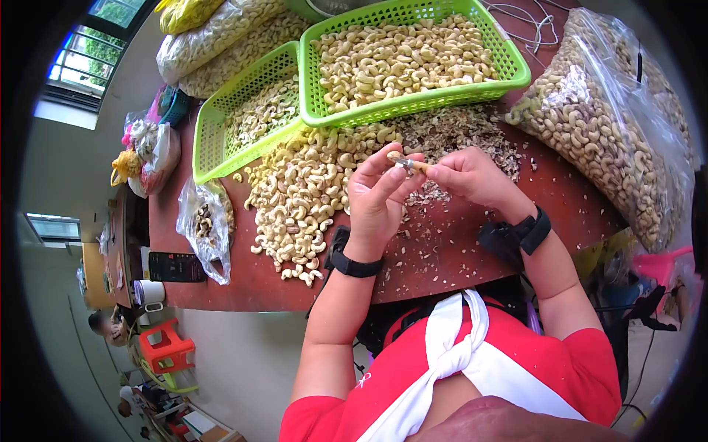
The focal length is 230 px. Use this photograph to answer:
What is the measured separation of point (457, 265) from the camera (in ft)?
1.02

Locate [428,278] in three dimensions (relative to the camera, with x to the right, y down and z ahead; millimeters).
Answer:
(96, 85, 324)

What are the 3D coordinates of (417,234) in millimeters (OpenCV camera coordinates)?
(78, 18, 331)

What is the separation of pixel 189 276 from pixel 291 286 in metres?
0.30

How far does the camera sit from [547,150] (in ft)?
0.89

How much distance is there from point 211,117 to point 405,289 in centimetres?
60.1

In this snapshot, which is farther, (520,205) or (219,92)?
(219,92)

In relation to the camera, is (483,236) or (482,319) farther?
(483,236)

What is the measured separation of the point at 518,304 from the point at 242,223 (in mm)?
587

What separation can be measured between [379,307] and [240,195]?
1.229 ft

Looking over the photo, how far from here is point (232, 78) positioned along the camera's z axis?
15.14 inches

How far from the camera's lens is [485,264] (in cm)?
29.8

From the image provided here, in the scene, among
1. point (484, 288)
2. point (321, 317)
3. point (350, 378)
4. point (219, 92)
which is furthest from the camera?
point (219, 92)

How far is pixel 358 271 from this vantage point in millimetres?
283

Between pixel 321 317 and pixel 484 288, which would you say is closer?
pixel 321 317

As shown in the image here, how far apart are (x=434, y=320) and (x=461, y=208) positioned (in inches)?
6.45

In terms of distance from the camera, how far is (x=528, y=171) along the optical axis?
280 mm

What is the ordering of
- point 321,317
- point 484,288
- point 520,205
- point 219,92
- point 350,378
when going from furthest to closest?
point 219,92
point 484,288
point 321,317
point 350,378
point 520,205

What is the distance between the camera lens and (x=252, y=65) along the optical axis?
0.38 meters

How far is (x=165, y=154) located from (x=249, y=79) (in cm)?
37.1

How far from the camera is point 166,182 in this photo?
560 mm

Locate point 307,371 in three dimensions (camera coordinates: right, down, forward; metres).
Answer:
(-0.075, 0.196, 0.243)

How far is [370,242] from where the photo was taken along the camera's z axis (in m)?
0.27
